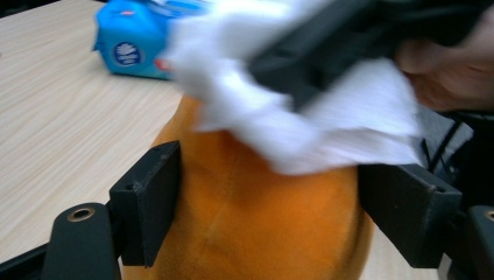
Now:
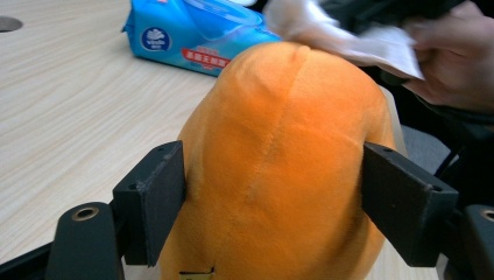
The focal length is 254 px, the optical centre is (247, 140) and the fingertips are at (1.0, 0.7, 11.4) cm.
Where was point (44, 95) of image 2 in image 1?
[19, 127]
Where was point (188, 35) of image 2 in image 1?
[158, 45]
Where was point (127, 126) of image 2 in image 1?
[102, 150]
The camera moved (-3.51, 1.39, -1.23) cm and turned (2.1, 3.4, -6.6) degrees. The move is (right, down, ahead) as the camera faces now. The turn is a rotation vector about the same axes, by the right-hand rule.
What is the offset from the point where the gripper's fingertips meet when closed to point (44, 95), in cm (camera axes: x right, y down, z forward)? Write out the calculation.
Same point in image 1: (19, 127)
Lens distortion: small
Corrected for the turn = (19, 127) rotated by (-2.1, -3.4, 6.6) degrees = (-6, 107)
Parallax in x = -6 - 44 = -50 px
Pixels from centre = -6 - 247 = -253 px
Depth = (focal length * move right - pixels from centre * move ahead) / parallax = (254 * (-3.51) - (-253) * (-1.23)) / (-50) = (-891.54 - 311.19) / (-50) = -1202.73 / (-50) = 24.1 cm
Right of the camera: about -19.5 cm
Down from the camera: about -4.3 cm
From the fingertips = (right, down, depth) - fingertips = (-19.5, -4.3, 24.1) - (1.0, 0.7, 11.4) = (-20.5, -5.0, 12.7) cm
Between the fingers? no
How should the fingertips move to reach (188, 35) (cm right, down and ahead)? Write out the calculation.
Same point in image 1: (158, 45)
Lens distortion: small
Corrected for the turn = (158, 45) rotated by (-2.1, -3.4, 6.6) degrees = (153, 43)
Parallax in x = 153 - 188 = -35 px
Pixels from centre = 153 - 247 = -94 px
Depth = (focal length * move right - pixels from centre * move ahead) / parallax = (254 * (-3.51) - (-94) * (-1.23)) / (-35) = (-891.54 - 115.62) / (-35) = -1007.16 / (-35) = 28.8 cm
Right of the camera = (x - centre x) * depth / focal length = (188 - 247) * 28.8 / 254 = -6.7 cm
Down from the camera = (y - centre y) * depth / focal length = (35 - 140) * 28.8 / 254 = -11.9 cm
From the fingertips = (right, down, depth) - fingertips = (-6.7, -11.9, 28.8) - (1.0, 0.7, 11.4) = (-7.7, -12.6, 17.4) cm
Between the fingers? no
